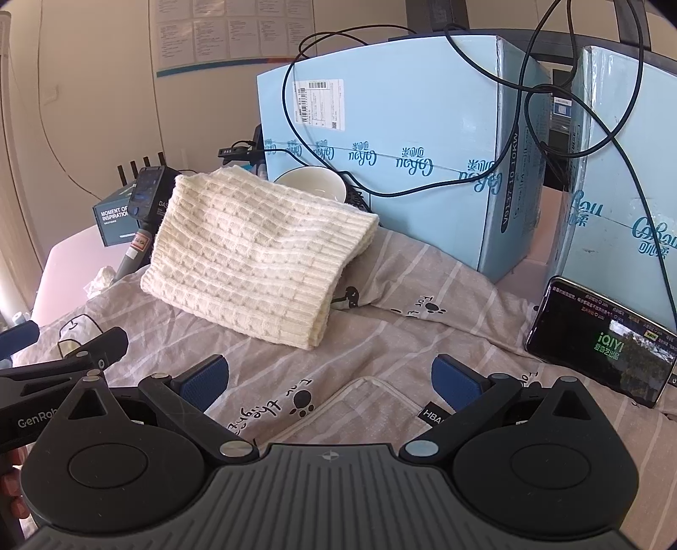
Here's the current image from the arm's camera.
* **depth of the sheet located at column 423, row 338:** 0.258m.
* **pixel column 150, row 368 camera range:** 0.245m.
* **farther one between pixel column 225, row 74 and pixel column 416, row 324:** Pixel column 225, row 74.
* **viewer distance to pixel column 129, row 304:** 0.316m.
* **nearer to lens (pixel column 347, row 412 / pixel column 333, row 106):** Pixel column 347, row 412.
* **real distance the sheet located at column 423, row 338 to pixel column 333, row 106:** 0.325m.
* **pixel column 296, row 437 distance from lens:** 0.197m.
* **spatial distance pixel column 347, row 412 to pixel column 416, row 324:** 0.107m.
